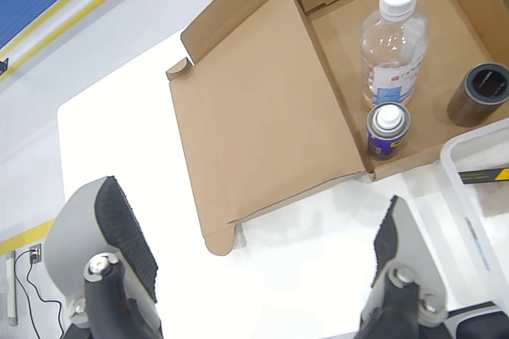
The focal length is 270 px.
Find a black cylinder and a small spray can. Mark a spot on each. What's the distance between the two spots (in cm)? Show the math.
Black cylinder: at (482, 94), depth: about 30.6 cm
Small spray can: at (389, 130), depth: about 28.3 cm
Offset across the image: about 13.4 cm
Depth offset = 30.6 - 28.3 = 2.3 cm
Total distance = sqrt(offset across the image^2 + depth offset^2) = sqrt(13.4^2 + 2.3^2) = 13.6 cm
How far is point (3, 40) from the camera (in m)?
2.149
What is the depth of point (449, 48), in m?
0.364
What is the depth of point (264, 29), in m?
0.409
